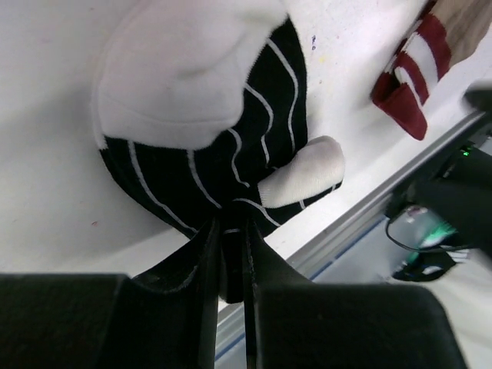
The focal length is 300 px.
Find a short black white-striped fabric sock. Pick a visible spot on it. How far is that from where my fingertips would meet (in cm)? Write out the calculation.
Where the fingertips would meet: pixel (232, 222), depth ≈ 14.9 cm
Short black white-striped fabric sock: pixel (201, 127), depth ≈ 10.9 cm
Ahead = object depth − fingertip depth = 10.9 − 14.9 = -4.0 cm
Right of the fingertips ≈ -1.0 cm
Down from the fingertips ≈ -3.9 cm
Total distance = √(ahead² + right² + down²) = √((-4.0)² + (-1.0)² + (-3.9)²) = 5.7 cm
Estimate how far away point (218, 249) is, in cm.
12.4
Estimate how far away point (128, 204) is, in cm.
12.1
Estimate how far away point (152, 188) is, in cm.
11.5
